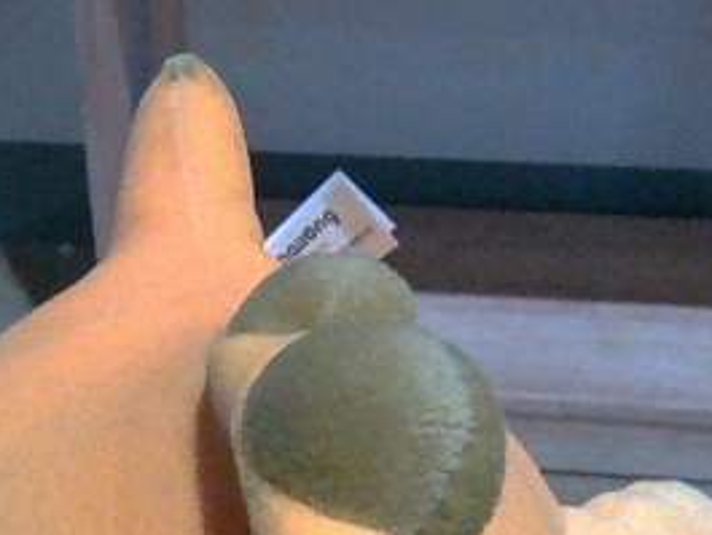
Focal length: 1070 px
- Taking 800 millimeters as the threshold, is the spot at 670,315 beyond it from the camera? Return a boolean.
= true
- Where in the image can you see the orange-yellow plush toy? Write can't see it for anything that's not in the picture.
= 60,525
- Find the depth of the spot at 423,366. [millimetres] Leave out the unit.
= 80
